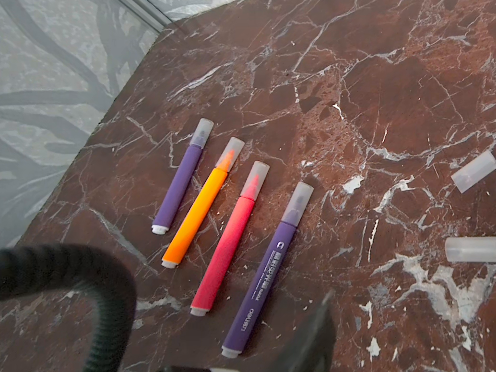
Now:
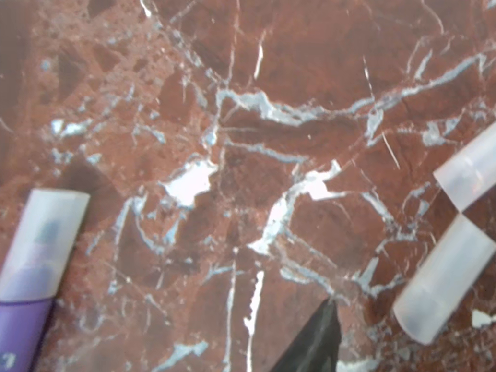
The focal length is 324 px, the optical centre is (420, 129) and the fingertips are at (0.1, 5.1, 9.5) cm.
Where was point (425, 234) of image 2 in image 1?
[447, 204]
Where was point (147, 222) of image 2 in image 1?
[334, 199]
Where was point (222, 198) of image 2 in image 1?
[365, 190]
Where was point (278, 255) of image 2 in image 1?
[385, 213]
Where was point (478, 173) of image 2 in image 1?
[467, 175]
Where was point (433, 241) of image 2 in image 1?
[450, 207]
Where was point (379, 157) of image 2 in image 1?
[430, 173]
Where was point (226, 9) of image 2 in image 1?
[373, 115]
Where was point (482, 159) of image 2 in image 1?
[470, 169]
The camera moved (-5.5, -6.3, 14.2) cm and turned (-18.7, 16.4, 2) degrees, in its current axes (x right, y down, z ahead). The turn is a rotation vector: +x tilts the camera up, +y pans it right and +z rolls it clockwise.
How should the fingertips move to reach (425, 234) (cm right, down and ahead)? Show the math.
Match in image 1: (447, 204)
Lens distortion: small
Corrected for the turn = (447, 204) rotated by (18.7, -16.4, -2) degrees = (354, 97)
Shift in y = 97 − 234 = -137 px
Pixels from centre = 97 − 129 = -32 px
Depth = (focal length × move down − pixels from centre × move ahead) / shift = (324 × (-6.3) − (-32) × 14.2) / (-137) = (-2041.2 − (-454.4)) / (-137) = -1586.8 / (-137) = 11.6 cm
Right of the camera ≈ 0.2 cm
Down from the camera ≈ 3.5 cm
From the fingertips = (right, down, depth) − fingertips = (0.2, 3.5, 11.6) − (0.1, 5.1, 9.5) = (0.1, -1.6, 2.1) cm
Between the fingers? no
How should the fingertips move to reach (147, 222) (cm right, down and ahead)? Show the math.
Match in image 1: (334, 199)
Lens distortion: small
Corrected for the turn = (334, 199) rotated by (18.7, -16.4, -2) degrees = (227, 98)
Shift in y = 98 − 222 = -124 px
Pixels from centre = 98 − 129 = -31 px
Depth = (focal length × move down − pixels from centre × move ahead) / shift = (324 × (-6.3) − (-31) × 14.2) / (-124) = (-2041.2 − (-440.2)) / (-124) = -1601 / (-124) = 12.9 cm
Right of the camera ≈ -10.9 cm
Down from the camera ≈ 3.5 cm
From the fingertips = (right, down, depth) − fingertips = (-10.9, 3.5, 12.9) − (0.1, 5.1, 9.5) = (-11.0, -1.6, 3.4) cm
Between the fingers? no
